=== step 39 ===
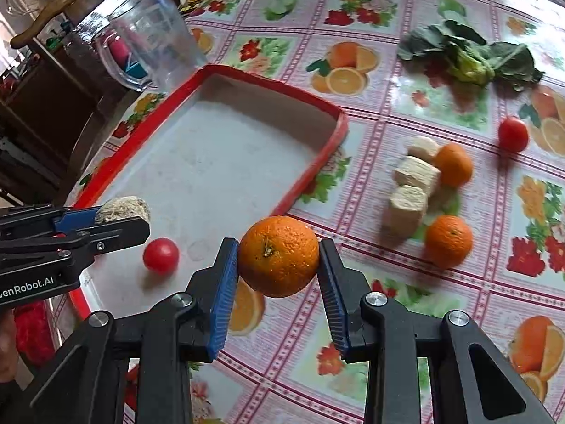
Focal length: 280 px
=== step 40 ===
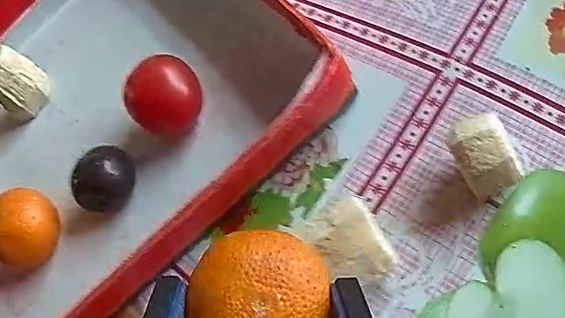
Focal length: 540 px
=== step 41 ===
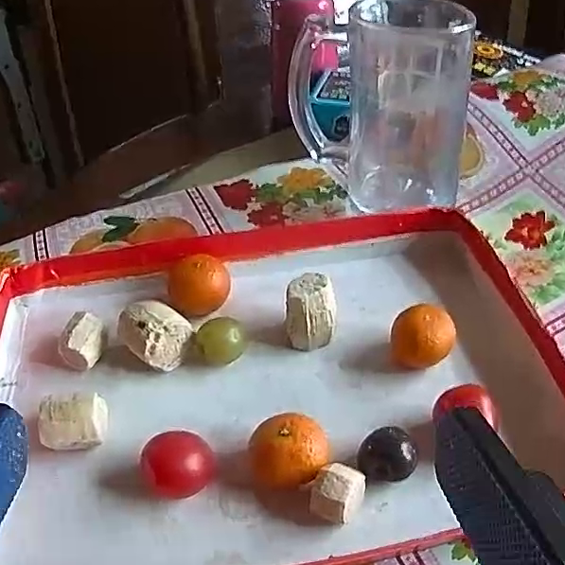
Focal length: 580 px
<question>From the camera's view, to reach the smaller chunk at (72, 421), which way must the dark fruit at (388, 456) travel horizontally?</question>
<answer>left</answer>
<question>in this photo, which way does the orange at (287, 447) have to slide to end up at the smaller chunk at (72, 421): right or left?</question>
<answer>left</answer>
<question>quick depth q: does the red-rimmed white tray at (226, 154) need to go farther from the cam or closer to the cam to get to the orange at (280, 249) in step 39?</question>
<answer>closer</answer>
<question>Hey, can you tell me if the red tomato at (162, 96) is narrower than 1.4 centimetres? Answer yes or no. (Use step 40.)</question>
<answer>no</answer>
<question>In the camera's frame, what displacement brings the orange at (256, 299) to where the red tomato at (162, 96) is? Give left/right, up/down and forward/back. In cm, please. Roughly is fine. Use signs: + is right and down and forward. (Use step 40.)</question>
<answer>(-4, -5, 10)</answer>
